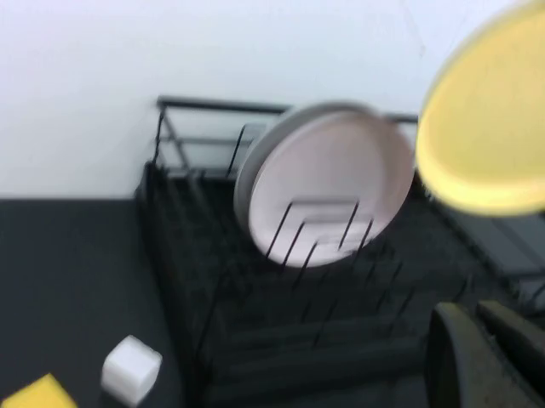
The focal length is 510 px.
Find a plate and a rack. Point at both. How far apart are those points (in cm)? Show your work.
Plate: pixel (341, 170), depth ≈ 53.9 cm
Rack: pixel (266, 331), depth ≈ 49.4 cm
Gap across the image ≈ 17.7 cm
Depth gap = 53.9 - 49.4 = 4.5 cm
Total distance = sqrt(gap across the image^2 + depth gap^2) = sqrt(17.7^2 + 4.5^2) = 18.3 cm
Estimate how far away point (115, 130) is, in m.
0.580
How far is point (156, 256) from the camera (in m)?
0.539
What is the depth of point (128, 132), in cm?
58.6
